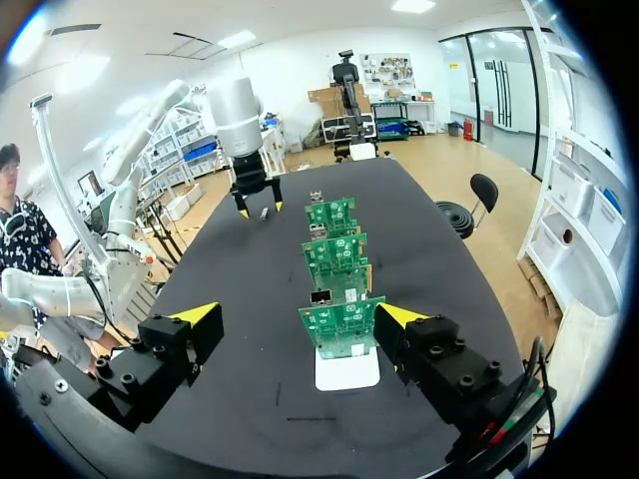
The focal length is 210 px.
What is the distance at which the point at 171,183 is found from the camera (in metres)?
4.375

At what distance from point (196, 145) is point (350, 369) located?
485.8 centimetres

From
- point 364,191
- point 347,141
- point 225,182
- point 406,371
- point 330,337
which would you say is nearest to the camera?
point 406,371

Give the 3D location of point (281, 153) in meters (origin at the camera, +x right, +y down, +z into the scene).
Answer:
(-0.377, -1.212, 3.044)

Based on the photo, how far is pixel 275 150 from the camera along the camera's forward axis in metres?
2.792

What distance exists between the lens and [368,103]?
9.373 ft

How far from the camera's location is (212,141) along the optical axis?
376.2 cm

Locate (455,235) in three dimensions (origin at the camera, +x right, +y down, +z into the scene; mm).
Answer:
(309, 5, 355)

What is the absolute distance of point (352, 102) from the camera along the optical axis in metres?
2.007

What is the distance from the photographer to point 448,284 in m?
0.276

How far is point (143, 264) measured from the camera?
23.04 inches

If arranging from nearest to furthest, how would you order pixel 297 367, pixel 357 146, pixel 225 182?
1. pixel 297 367
2. pixel 357 146
3. pixel 225 182

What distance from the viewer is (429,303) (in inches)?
10.38

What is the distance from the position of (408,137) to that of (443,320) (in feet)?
13.700

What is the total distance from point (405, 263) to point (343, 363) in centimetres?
20.2

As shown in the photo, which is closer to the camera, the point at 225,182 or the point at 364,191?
the point at 364,191

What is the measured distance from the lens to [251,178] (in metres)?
0.476

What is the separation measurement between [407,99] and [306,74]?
1.979 m

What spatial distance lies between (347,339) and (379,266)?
0.196 metres

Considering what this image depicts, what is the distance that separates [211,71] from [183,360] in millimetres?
4601

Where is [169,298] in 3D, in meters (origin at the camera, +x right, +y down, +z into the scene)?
(-0.310, 0.151, 0.389)

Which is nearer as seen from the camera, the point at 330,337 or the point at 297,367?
the point at 330,337

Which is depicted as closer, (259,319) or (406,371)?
(406,371)
